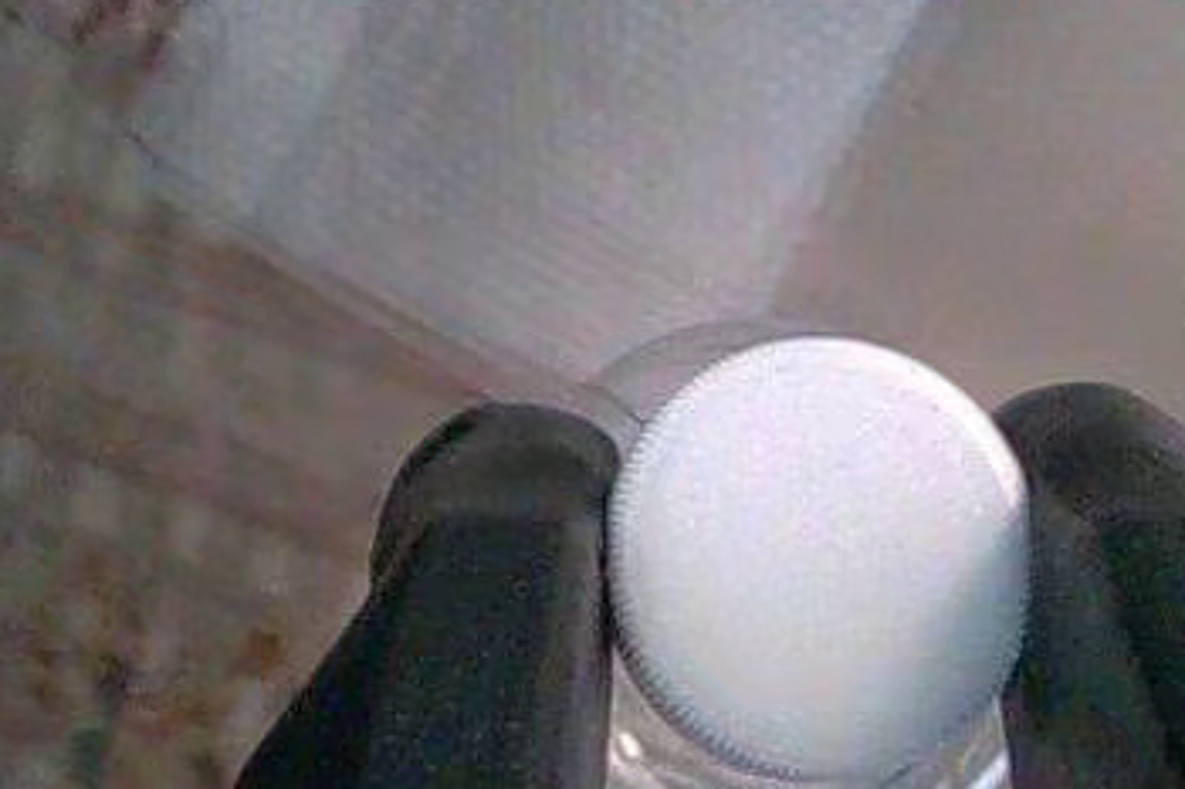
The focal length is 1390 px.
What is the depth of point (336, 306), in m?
0.685
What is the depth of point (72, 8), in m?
0.699
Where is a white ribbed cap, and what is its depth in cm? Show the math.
Location: (817, 506)
Opposite edges: (819, 340), (819, 777)
Apparent span = 777 - 340 = 437 px
Physical span: about 2.7 cm
Depth = focal length * physical span / apparent span = 1390 * 2.7 / 437 = 8.6 cm
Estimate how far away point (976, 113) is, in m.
0.615
